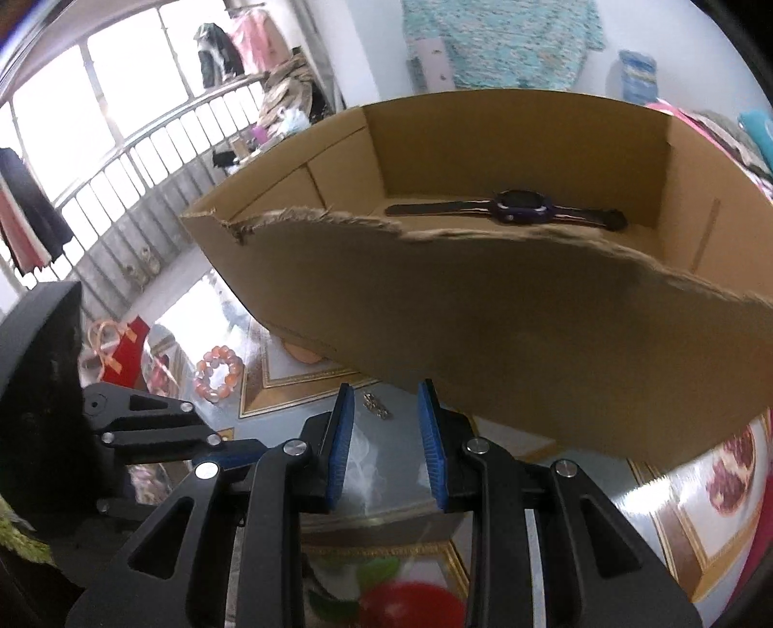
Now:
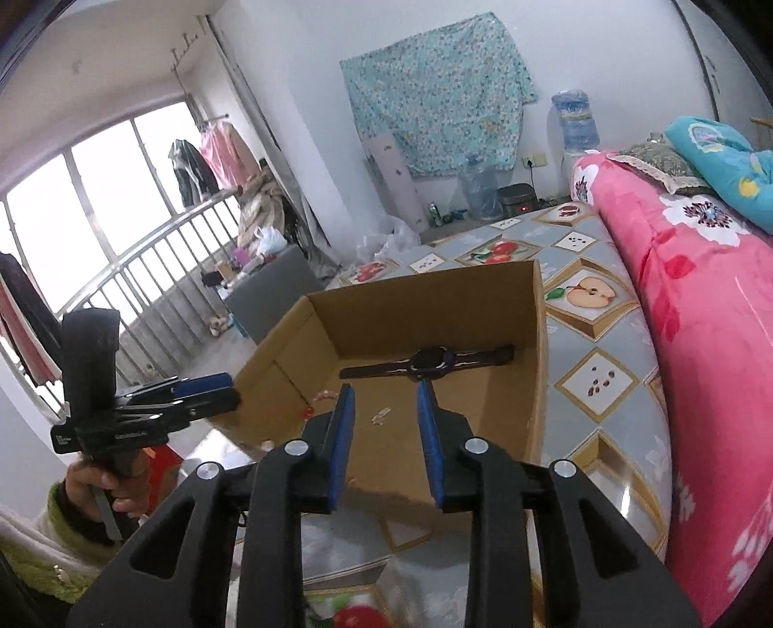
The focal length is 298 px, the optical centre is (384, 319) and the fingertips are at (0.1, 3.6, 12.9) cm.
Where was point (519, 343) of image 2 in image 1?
[630, 215]
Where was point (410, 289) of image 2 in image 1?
[501, 111]
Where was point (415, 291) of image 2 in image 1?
[508, 114]
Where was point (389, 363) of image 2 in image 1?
[461, 201]
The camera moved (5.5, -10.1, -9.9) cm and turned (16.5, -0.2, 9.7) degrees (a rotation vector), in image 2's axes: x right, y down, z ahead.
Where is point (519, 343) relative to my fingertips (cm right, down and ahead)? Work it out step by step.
Match in image 1: (630, 215)
Lens distortion: too large to triangulate
Estimated depth ~ 31.0 cm
Right of the camera ~ 15.1 cm
Down from the camera ~ 2.7 cm
From the fingertips = (right, down, depth) - fingertips = (15.1, 2.7, 31.0) - (0.1, 3.6, 12.9) = (15.0, -0.9, 18.1) cm
Between the fingers? no
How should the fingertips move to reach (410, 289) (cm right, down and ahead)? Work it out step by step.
Match in image 1: (501, 111)
Lens distortion: too large to triangulate
Estimated depth ~ 32.7 cm
Right of the camera = (x - centre x) * depth / focal length = (410 - 384) * 32.7 / 298 = 2.9 cm
Down from the camera = (y - centre y) * depth / focal length = (289 - 319) * 32.7 / 298 = -3.3 cm
From the fingertips = (right, down, depth) - fingertips = (2.9, -3.3, 32.7) - (0.1, 3.6, 12.9) = (2.8, -6.9, 19.8) cm
Between the fingers? no
